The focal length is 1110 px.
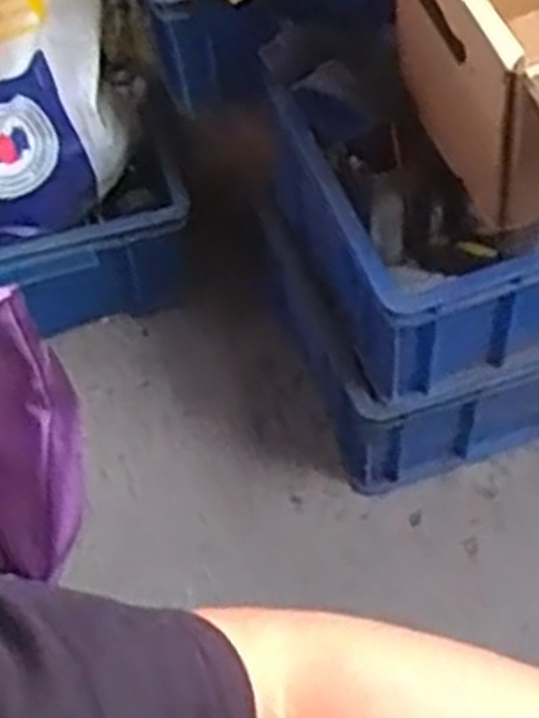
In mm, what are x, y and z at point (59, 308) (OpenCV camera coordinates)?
(-210, -51, 1112)

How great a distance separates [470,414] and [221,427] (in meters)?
0.243

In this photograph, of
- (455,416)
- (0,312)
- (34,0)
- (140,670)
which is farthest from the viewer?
(455,416)

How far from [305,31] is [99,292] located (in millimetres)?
345

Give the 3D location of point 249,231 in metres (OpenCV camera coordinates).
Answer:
(-0.019, -0.124, 1.076)

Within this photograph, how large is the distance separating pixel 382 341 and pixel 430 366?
4.8 cm

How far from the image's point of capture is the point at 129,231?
1.032 meters

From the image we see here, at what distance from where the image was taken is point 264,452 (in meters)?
1.054

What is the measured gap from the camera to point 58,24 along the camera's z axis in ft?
3.023

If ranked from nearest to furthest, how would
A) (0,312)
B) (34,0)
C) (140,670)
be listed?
(140,670) → (0,312) → (34,0)

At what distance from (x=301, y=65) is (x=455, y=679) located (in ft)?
2.196

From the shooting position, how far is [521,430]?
103.3cm

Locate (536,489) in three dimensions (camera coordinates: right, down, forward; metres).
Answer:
(0.240, 0.116, 1.020)

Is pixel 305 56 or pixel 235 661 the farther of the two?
pixel 305 56

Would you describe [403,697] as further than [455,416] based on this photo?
No

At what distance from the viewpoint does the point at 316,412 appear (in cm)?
106.1

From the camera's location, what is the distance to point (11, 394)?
2.881ft

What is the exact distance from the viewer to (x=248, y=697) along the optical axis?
361 millimetres

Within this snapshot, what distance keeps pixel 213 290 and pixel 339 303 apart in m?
0.232

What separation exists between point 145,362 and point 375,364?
1.074ft

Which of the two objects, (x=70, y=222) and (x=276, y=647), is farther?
(x=70, y=222)

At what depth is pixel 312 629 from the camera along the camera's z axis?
1.247 feet

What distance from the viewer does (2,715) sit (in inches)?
11.81
